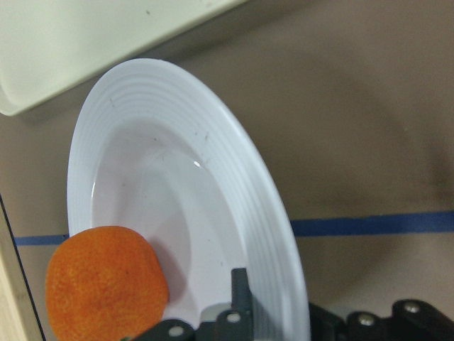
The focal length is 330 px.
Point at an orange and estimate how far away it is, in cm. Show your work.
Position in the image: (108, 291)
Opposite edges: (45, 283), (166, 283)
Size in the image = 166 - 45 = 121 px
Real size: about 6.8 cm
Depth = focal length * real size / size in the image = 330 * 6.8 / 121 = 18.5 cm
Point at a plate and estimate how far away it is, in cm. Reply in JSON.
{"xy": [166, 166], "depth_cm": 19.4}
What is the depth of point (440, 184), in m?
0.14
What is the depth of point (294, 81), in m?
0.17
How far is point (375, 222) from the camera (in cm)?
16.1
